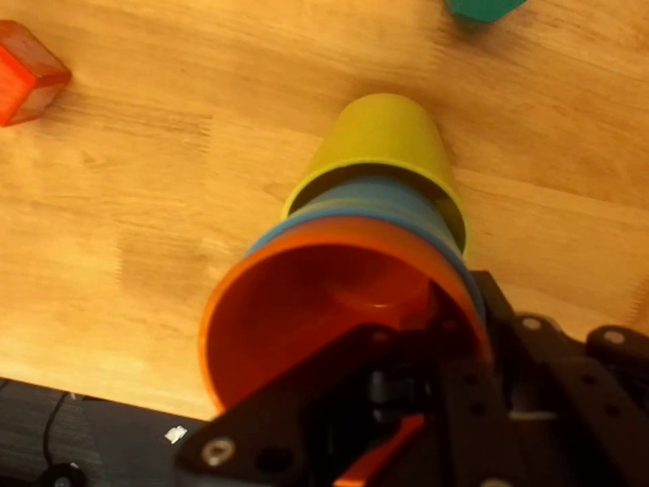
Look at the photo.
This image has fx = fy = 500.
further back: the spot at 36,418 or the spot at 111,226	spot at 36,418
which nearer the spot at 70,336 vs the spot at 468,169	spot at 468,169
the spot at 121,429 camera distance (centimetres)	76.5
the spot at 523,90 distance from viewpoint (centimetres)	24.9
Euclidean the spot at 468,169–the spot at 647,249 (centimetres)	11.6
